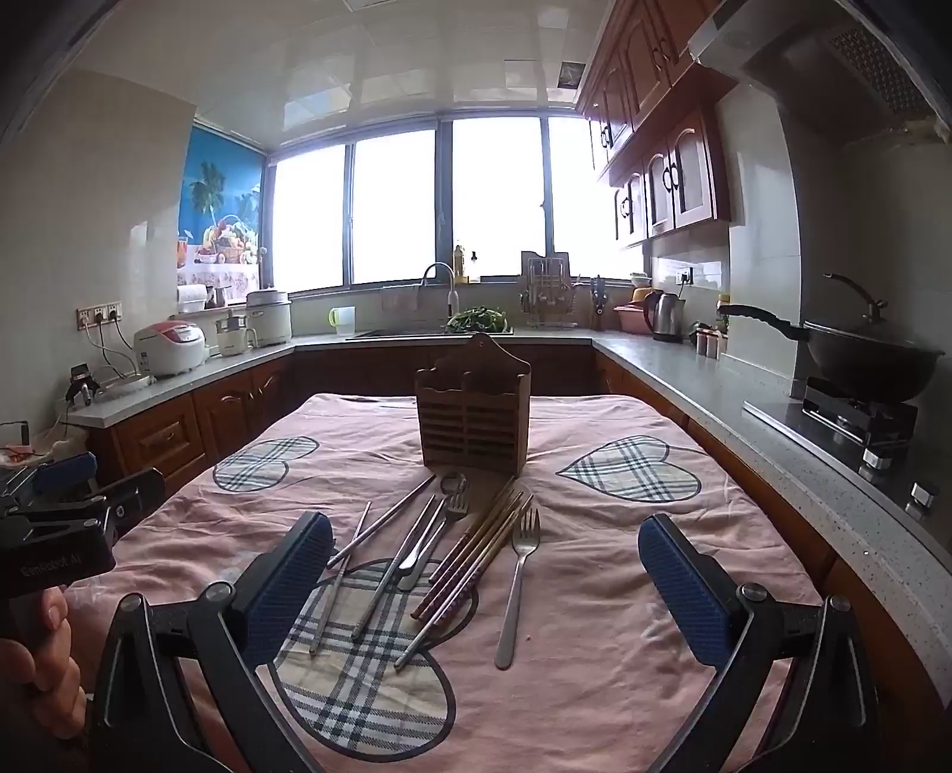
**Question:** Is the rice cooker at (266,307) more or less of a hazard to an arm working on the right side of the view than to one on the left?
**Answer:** Less

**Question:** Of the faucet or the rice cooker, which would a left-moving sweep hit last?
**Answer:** The rice cooker

